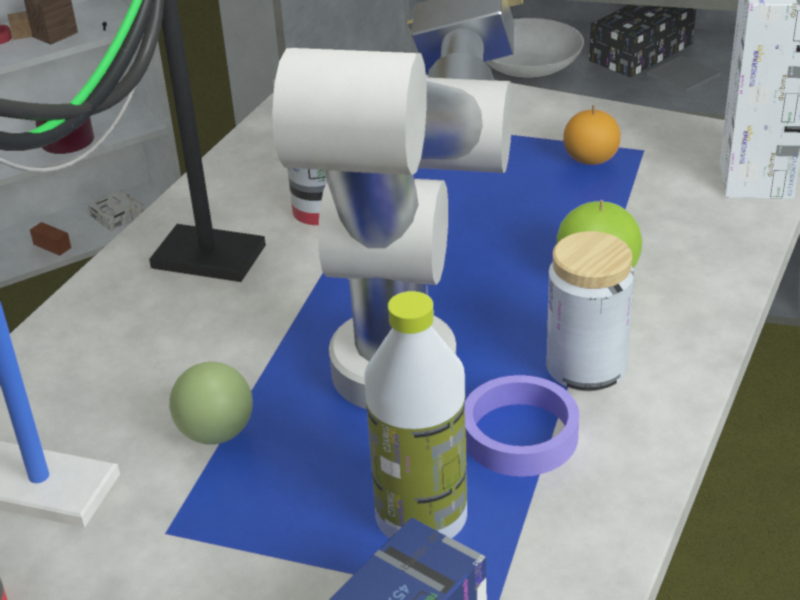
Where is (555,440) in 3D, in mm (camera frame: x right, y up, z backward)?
(121, -109, -1025)

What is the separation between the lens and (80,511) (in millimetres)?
1000

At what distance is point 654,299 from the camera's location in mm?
1202

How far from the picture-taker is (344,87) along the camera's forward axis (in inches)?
33.66

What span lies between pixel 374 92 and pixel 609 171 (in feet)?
1.895

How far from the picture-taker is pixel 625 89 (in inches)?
90.53

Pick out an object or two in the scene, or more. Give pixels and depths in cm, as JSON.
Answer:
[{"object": "bottle", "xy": [416, 423], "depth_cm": 90.1}, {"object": "jar", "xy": [589, 311], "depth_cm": 104.7}]

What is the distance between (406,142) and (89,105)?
0.961ft

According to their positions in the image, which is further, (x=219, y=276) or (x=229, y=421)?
(x=219, y=276)

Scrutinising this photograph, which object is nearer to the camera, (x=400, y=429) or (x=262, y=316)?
(x=400, y=429)

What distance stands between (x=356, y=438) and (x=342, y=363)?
0.065 metres

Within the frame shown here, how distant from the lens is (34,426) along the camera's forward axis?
3.279 ft

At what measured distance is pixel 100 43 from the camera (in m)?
2.488

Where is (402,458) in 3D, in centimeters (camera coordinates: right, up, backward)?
(0.2, -11.1, -92.3)

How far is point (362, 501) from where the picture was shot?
101.5 cm

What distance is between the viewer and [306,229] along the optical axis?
1319mm

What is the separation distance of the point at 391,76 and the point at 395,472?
279mm

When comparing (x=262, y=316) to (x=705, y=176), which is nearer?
(x=262, y=316)
